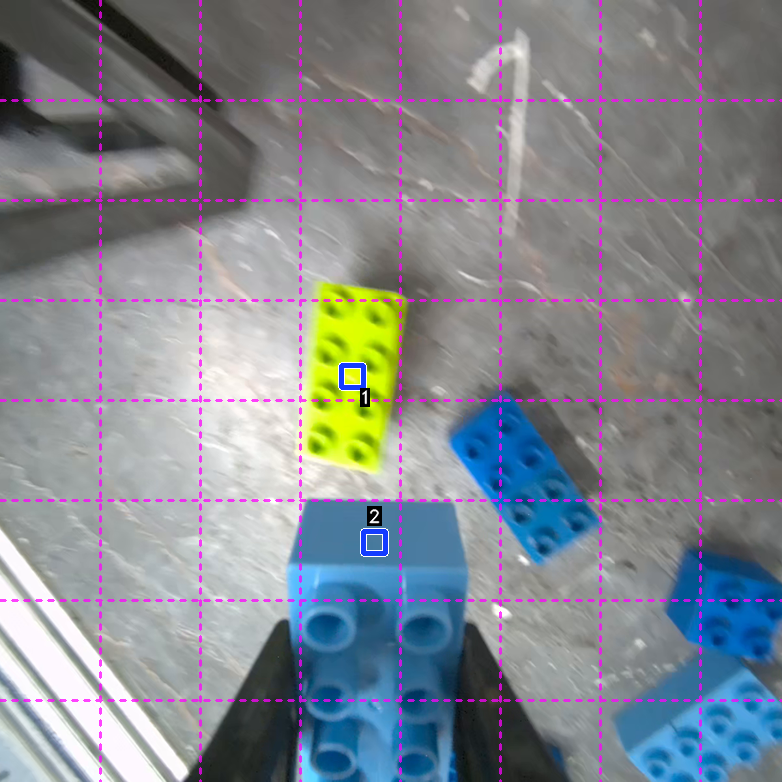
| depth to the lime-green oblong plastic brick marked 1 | 16.5 cm |
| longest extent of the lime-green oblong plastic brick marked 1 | 6.4 cm |
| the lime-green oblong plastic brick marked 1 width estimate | 3.4 cm |
